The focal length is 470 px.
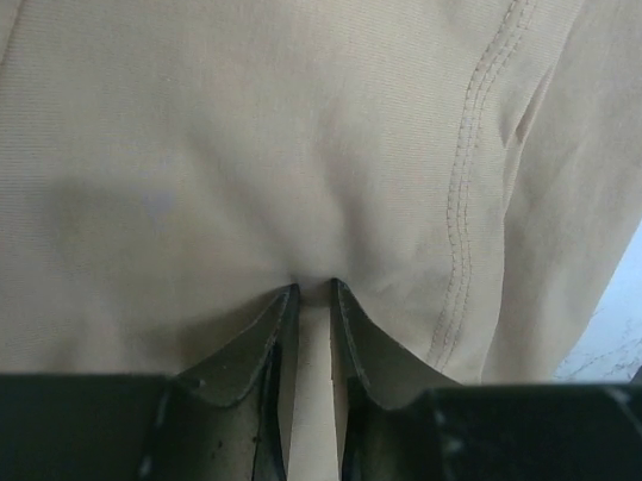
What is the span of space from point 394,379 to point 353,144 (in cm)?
6.5

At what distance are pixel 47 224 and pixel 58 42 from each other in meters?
0.041

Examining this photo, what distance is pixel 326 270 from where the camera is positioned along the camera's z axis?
0.140 m

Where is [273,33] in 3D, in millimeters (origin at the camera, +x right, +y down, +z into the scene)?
(-11, -46, 102)

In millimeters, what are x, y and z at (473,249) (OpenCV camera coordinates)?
(50, 3, 152)

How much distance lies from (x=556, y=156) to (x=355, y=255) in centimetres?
7.1

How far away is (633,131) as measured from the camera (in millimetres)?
143

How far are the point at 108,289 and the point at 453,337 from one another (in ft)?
0.378

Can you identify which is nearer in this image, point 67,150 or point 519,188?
point 67,150

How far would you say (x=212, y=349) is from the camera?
0.140 metres

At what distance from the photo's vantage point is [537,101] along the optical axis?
0.447 feet

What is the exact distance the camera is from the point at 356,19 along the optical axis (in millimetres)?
106

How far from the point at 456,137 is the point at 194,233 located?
0.251 ft

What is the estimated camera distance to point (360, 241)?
137 mm

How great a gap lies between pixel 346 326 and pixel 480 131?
2.78 inches

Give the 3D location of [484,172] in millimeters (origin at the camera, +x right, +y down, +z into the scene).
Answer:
(49, -21, 141)

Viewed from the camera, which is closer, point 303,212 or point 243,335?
point 243,335

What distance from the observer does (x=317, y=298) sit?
0.471ft

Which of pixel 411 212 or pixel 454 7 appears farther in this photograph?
pixel 411 212

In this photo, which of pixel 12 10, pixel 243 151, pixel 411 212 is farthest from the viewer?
pixel 411 212

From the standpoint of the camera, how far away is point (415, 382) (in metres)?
0.074

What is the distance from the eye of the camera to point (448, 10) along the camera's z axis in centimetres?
11.3

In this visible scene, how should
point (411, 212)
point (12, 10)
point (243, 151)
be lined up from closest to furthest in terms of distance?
point (12, 10) < point (243, 151) < point (411, 212)
